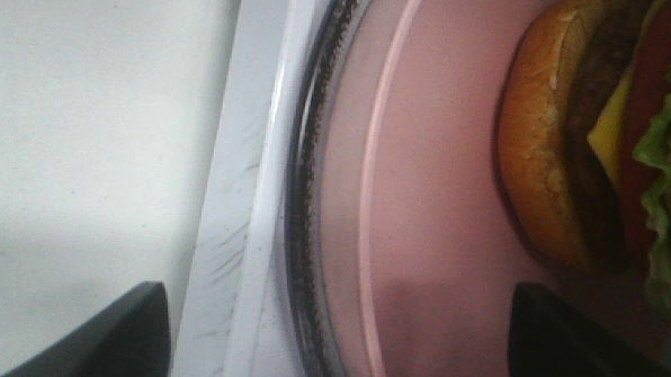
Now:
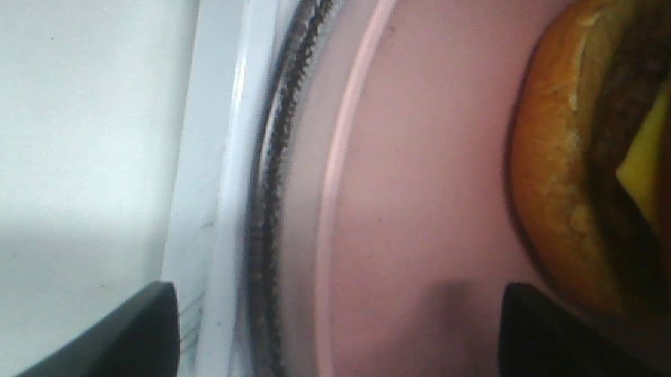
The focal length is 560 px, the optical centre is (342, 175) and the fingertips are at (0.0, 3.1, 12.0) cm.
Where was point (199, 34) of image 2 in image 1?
[240, 25]
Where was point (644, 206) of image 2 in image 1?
[608, 165]
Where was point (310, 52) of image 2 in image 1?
[345, 27]
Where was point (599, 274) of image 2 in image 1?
[569, 229]
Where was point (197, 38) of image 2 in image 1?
[237, 30]
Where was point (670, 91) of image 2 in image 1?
[632, 74]
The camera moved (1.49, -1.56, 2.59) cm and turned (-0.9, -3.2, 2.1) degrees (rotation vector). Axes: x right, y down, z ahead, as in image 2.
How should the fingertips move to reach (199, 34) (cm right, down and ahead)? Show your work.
Match in image 1: (240, 25)
Lens distortion: small
Without the rotation = (240, 25) rotated by (0.9, 3.2, -2.1) degrees = (266, 20)
Shift in x = 266 - 199 = 67 px
Pixels from centre = 266 - 342 = -76 px
Depth = (focal length · move right - pixels from centre · move ahead) / shift = (560 · 1.49 - (-76) · 2.59) / 67 = (834.4 - (-196.84)) / 67 = 1031.24 / 67 = 15.4 cm
Right of the camera = (x - centre x) · depth / focal length = (199 - 342) · 15.4 / 560 = -3.9 cm
Down from the camera = (y - centre y) · depth / focal length = (34 - 175) · 15.4 / 560 = -3.9 cm
Offset = (right, down, depth) - fingertips = (-3.9, -3.9, 15.4) - (0.0, 3.1, 12.0) = (-3.9, -7.0, 3.4) cm
If I closed now, would that point be between the fingertips? no
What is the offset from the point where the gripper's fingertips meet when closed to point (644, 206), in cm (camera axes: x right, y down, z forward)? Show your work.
Match in image 1: (608, 165)
Lens distortion: small
Without the rotation = (608, 165) rotated by (0.9, 3.2, -2.1) degrees = (647, 145)
Shift in y = 145 - 206 = -61 px
Pixels from centre = 145 - 175 = -30 px
Depth = (focal length · move down - pixels from centre · move ahead) / shift = (560 · (-1.56) - (-30) · 2.59) / (-61) = (-873.6 - (-77.7)) / (-61) = -795.9 / (-61) = 13.0 cm
Right of the camera = (x - centre x) · depth / focal length = (644 - 342) · 13.0 / 560 = 7.0 cm
Down from the camera = (y - centre y) · depth / focal length = (206 - 175) · 13.0 / 560 = 0.7 cm
Offset = (right, down, depth) - fingertips = (7.0, 0.7, 13.0) - (0.0, 3.1, 12.0) = (7.0, -2.4, 1.0) cm
If I closed now, would that point be between the fingertips? no
